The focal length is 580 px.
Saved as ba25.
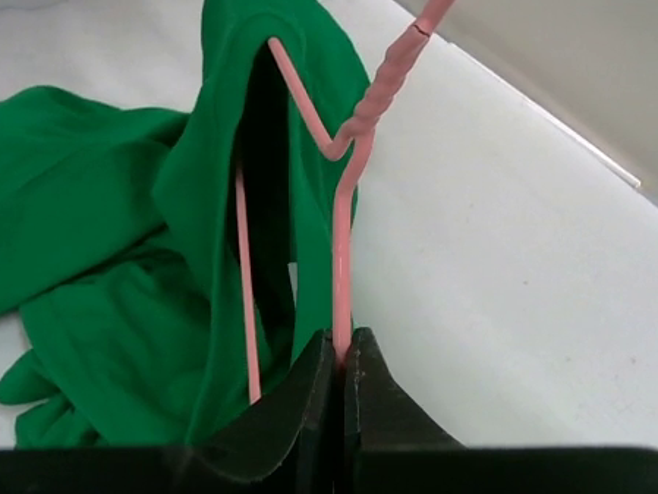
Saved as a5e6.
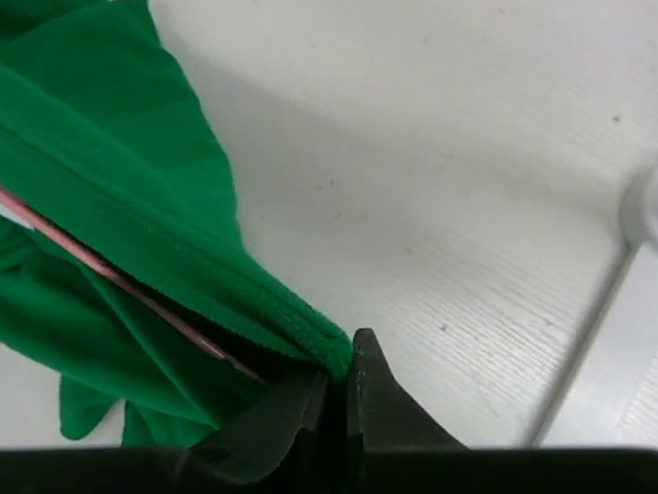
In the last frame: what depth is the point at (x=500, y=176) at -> Close to 32.1cm.
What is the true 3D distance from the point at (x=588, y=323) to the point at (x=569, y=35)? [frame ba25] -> 27.9cm or so.
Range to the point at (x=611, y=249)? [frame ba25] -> Maybe 42.8cm.
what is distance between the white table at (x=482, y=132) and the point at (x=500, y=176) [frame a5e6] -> Straight line: 2.8cm.
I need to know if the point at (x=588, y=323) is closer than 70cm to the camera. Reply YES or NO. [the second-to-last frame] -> YES.
